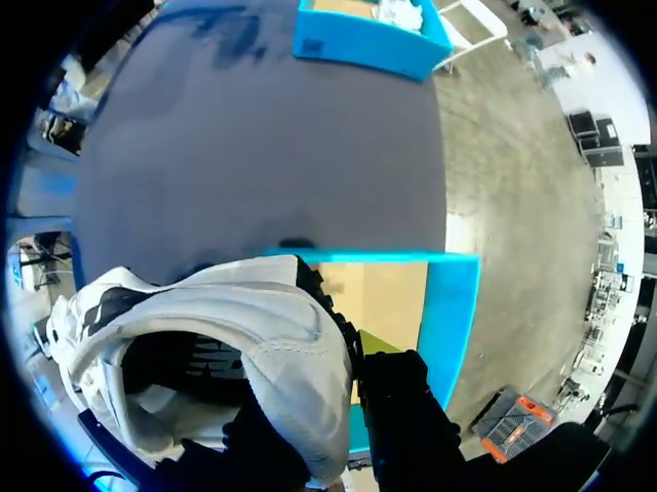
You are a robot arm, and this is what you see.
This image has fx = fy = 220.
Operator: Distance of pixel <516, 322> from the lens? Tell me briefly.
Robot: In this image, the depth of pixel <516, 322> is roughly 1.65 m.
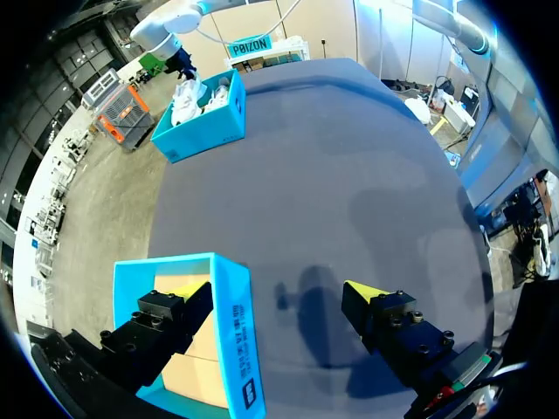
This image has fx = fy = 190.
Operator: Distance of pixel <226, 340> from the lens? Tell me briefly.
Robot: In this image, the depth of pixel <226, 340> is roughly 0.21 m.
